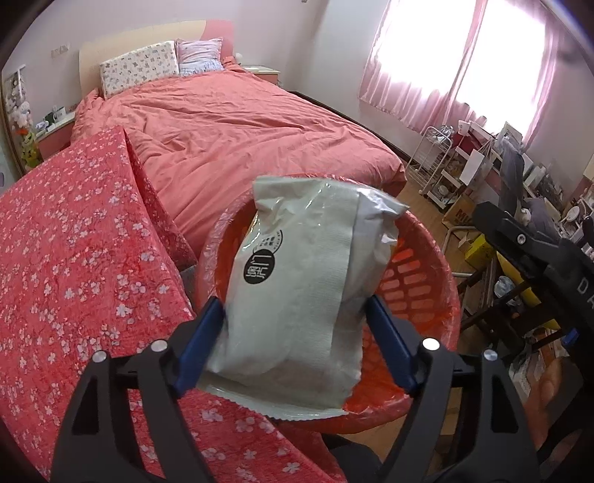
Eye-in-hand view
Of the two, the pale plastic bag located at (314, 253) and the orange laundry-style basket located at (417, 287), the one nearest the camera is the pale plastic bag.
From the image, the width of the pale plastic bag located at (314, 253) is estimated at 7 centimetres.
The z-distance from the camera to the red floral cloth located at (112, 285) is 13 centimetres.
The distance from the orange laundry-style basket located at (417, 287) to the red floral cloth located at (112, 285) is 32 centimetres.
